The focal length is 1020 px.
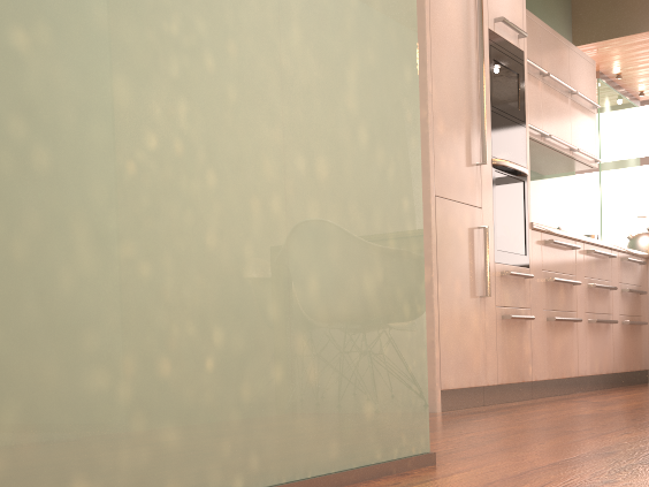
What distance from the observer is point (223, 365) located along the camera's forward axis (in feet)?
5.10

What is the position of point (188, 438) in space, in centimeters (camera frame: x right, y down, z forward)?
(-20, 28, 146)

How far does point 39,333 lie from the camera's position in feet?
4.06

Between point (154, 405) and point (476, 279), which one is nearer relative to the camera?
point (154, 405)

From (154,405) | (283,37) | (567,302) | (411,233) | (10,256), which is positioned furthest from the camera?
(567,302)

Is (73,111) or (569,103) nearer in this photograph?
(73,111)

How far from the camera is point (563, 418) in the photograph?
11.7 ft

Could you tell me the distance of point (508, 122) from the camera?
5.12m

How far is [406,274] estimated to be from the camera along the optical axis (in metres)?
2.12

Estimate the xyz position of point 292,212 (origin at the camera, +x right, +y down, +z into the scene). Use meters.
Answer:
(-0.05, -0.05, 1.77)

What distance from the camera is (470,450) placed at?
2.45 m

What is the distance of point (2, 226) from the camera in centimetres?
121

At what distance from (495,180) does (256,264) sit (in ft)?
11.2

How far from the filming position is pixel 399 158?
84.1 inches

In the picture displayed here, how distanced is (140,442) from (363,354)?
66cm

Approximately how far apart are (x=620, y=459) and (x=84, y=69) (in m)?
1.39

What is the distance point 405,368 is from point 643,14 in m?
6.79

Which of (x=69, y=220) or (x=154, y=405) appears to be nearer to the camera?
(x=69, y=220)

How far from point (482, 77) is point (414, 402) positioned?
2903 millimetres

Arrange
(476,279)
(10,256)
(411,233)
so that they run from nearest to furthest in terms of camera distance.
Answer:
(10,256) < (411,233) < (476,279)

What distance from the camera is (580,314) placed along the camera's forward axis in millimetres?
5929

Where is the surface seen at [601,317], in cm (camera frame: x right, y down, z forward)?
(167, 45, 627)

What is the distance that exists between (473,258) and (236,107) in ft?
10.2
